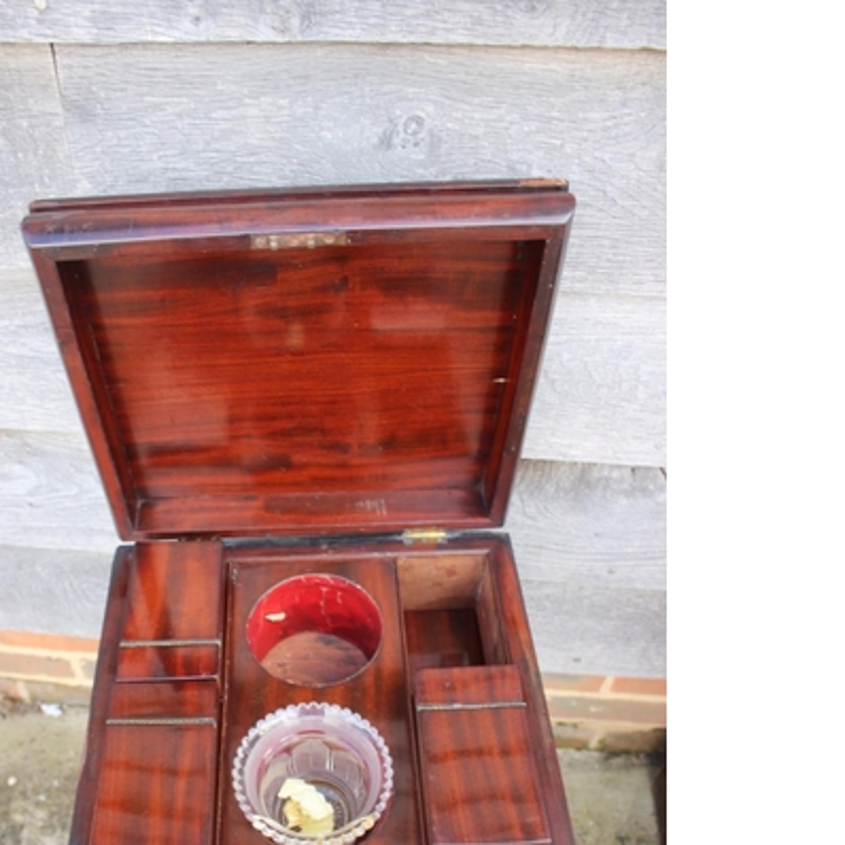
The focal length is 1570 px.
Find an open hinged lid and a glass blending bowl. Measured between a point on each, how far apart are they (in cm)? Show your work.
Open hinged lid: at (304, 351), depth ≈ 128.9 cm
Glass blending bowl: at (321, 767), depth ≈ 133.3 cm
Difference across the image ≈ 34.8 cm
Depth difference = 133.3 - 128.9 = 4.4 cm
Straight-line distance = sqrt(difference across the image^2 + depth difference^2) = sqrt(34.8^2 + 4.4^2) = 35.1 cm
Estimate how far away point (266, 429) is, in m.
1.349
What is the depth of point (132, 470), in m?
1.376
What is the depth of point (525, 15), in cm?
119.8
